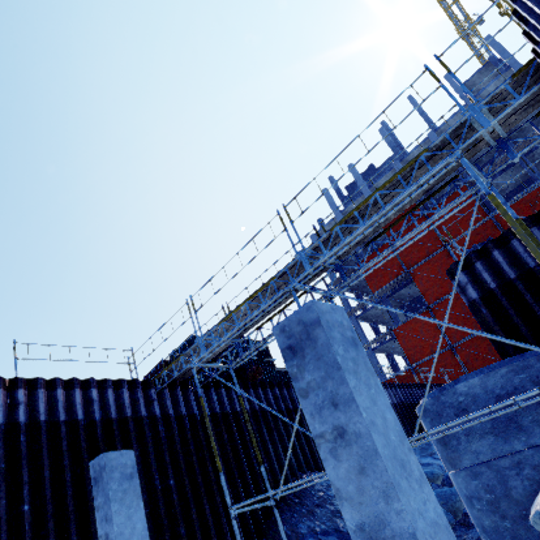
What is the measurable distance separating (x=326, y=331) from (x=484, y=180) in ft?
20.2

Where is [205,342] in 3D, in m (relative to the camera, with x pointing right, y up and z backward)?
(-1.93, -2.16, -11.86)

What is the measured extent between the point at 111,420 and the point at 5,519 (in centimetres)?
356

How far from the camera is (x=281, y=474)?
14.5 m

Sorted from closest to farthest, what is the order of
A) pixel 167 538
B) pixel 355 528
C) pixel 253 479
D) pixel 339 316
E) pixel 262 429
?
pixel 355 528, pixel 339 316, pixel 167 538, pixel 253 479, pixel 262 429

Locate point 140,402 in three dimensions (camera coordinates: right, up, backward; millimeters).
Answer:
(-4009, -4100, -12039)

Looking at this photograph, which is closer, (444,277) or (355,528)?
(355,528)

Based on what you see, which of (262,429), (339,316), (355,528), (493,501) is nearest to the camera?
(355,528)

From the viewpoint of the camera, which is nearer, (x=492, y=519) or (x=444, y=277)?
(x=492, y=519)

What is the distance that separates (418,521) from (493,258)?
34.7 ft

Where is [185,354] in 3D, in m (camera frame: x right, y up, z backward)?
(-2.58, -2.59, -12.18)

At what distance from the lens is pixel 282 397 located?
56.1ft

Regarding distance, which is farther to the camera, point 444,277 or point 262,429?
point 444,277

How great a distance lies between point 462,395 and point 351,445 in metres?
6.04

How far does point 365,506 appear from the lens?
3586 millimetres

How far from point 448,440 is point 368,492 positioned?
6.41 m

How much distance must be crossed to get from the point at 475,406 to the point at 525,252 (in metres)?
5.23

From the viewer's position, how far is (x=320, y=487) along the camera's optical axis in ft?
47.9

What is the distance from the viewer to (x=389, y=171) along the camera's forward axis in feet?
158

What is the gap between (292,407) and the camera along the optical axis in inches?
678

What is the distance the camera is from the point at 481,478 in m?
8.40

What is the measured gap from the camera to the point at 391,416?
4.14 m

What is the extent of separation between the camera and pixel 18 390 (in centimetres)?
972
